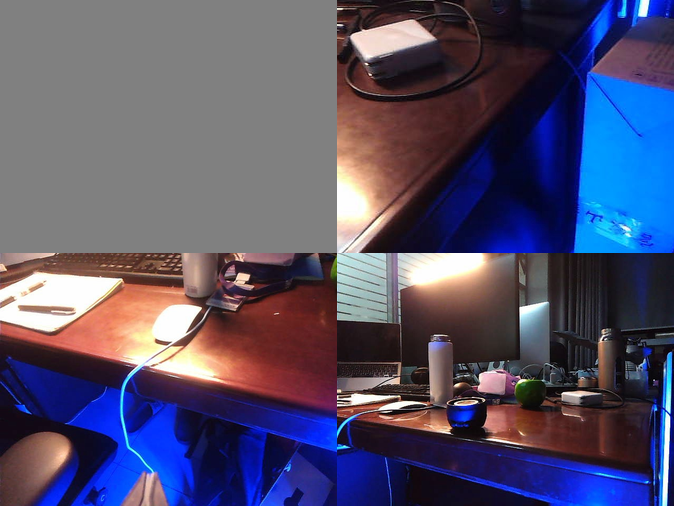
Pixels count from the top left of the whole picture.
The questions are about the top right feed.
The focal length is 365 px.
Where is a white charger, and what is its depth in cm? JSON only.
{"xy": [396, 47], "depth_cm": 39.2}
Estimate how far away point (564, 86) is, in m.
0.46
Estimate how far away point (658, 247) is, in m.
0.41
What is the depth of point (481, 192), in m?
0.32
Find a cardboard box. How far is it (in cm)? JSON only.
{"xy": [644, 181], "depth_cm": 36.6}
